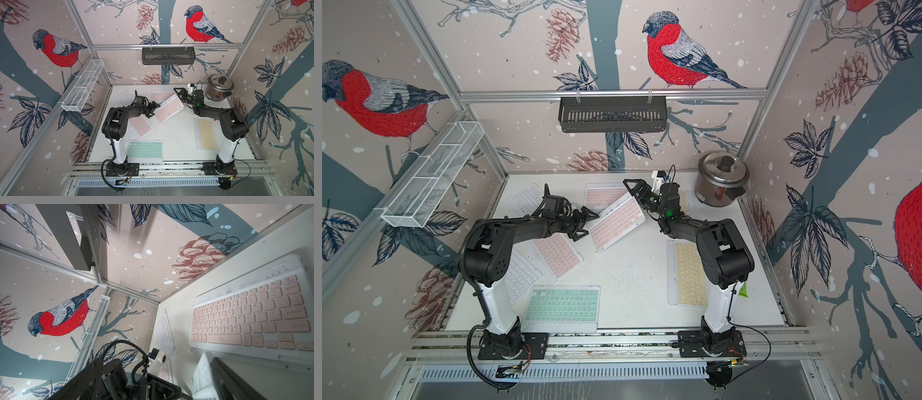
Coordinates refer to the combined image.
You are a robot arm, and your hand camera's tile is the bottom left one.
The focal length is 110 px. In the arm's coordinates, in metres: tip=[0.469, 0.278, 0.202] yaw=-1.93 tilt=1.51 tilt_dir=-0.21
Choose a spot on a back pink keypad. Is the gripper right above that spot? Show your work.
Back pink keypad: at (247, 314)
Where the gripper would land: (288, 397)
Error right in the image ≈ 0.032 m, ignoring height (the point only appears left of the landing spot because of the viewpoint)
Error up in the image ≈ 0.107 m
Image right, in the arm's axes = (cos(yaw), sin(yaw)) = (cos(-1.93), sin(-1.93)) = (-0.352, -0.936)
Image up, in the arm's axes = (-sin(yaw), cos(yaw)) = (0.936, -0.352)
Move = error right × image right + error up × image up = 0.032 × (-0.352, -0.936) + 0.107 × (0.936, -0.352) = (0.089, -0.068) m
Target = tip + move = (0.469, 0.278) + (0.089, -0.068) = (0.558, 0.210) m
Distance to move = √(0.089² + (-0.068)²) = 0.112 m
Lined up (within 0.02 m)? 0.112 ≥ 0.02, so no
